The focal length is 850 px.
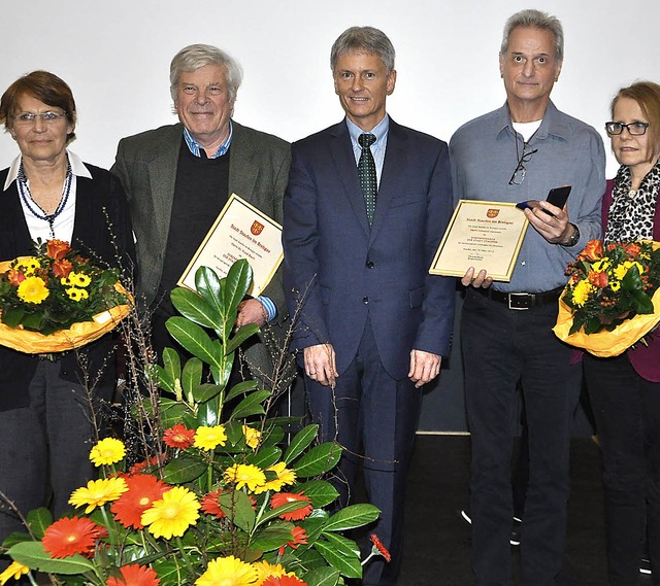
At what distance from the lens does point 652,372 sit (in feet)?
9.74

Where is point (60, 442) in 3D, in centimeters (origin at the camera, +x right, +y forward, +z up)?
(-94, 297, -52)

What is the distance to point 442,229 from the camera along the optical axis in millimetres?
3168

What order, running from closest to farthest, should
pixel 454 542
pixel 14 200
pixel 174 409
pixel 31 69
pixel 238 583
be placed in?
pixel 238 583
pixel 174 409
pixel 14 200
pixel 454 542
pixel 31 69

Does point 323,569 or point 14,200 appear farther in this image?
point 14,200

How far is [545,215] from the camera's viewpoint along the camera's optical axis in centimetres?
299

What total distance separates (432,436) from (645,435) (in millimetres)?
2356

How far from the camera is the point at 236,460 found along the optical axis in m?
1.45

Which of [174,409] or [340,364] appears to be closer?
[174,409]

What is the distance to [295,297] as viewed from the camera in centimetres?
311

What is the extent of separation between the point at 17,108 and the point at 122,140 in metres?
0.50

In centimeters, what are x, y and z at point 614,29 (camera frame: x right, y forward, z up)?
(159, 476, 148)

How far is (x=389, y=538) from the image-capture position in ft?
10.6

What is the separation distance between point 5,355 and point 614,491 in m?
2.27

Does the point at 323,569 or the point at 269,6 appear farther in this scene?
the point at 269,6

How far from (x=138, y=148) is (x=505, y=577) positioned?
2.20m

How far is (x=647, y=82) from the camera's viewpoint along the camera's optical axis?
10.3ft

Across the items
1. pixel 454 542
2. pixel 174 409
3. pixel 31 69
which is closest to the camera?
pixel 174 409

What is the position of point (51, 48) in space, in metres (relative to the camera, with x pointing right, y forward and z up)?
(-1.53, 4.64, 1.34)

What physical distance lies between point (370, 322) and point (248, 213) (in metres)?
0.61

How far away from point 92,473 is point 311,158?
142cm

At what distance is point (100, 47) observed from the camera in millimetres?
4633

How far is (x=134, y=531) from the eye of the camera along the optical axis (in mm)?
1367
